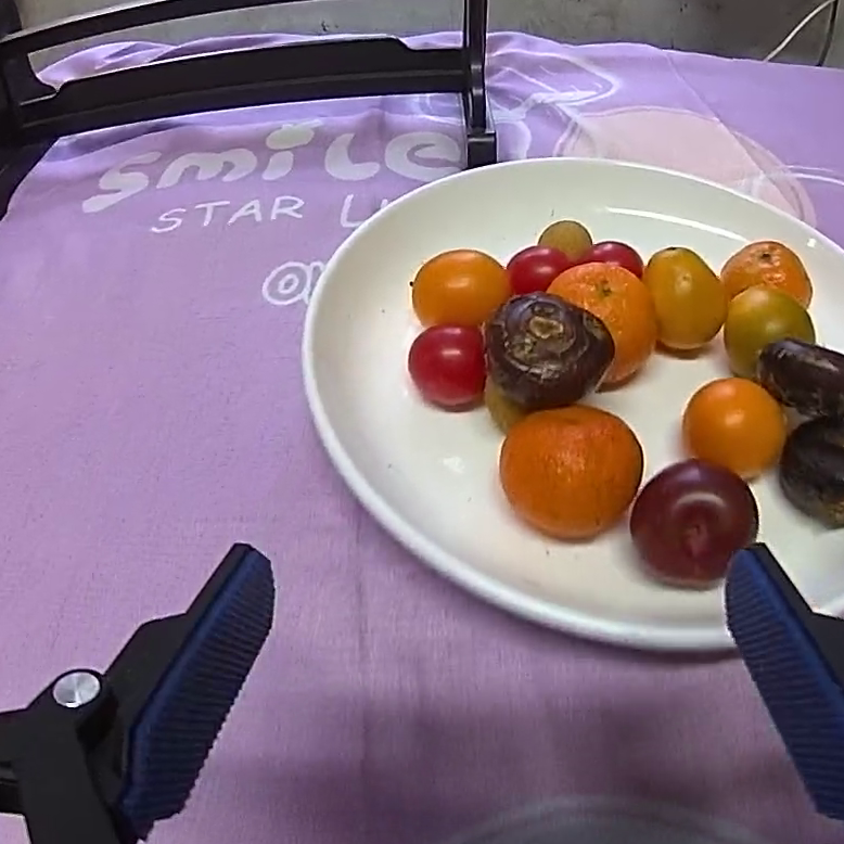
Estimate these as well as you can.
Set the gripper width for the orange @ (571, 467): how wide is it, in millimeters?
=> About 43 mm
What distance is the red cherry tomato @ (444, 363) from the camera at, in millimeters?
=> About 234 mm
